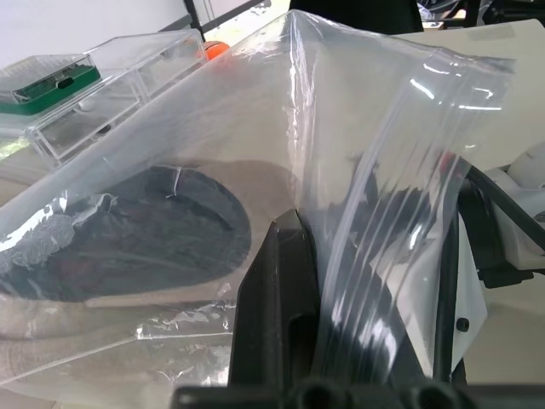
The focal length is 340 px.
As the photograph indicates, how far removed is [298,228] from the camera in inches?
3.06

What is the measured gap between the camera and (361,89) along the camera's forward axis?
14.4cm

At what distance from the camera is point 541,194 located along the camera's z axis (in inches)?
5.72

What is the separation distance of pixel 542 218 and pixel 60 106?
0.41 m

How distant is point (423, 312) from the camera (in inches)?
2.79

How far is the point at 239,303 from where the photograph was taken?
6.4 centimetres

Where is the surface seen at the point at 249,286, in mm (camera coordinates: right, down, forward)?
(-4, 15, 66)

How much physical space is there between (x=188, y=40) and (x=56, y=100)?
0.715 feet

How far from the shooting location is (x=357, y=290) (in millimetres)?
70

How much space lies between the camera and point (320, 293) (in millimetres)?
68

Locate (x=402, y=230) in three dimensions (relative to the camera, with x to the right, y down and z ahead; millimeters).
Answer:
(31, 5, 79)

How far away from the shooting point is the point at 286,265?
6.8 cm

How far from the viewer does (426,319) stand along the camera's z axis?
71 millimetres

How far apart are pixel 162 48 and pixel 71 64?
12.6 cm

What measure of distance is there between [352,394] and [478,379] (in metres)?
0.18

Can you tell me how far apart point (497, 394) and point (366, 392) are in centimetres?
1.7

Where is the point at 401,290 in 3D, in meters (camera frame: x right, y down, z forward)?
(0.028, 0.018, 0.071)

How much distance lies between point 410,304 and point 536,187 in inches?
4.77
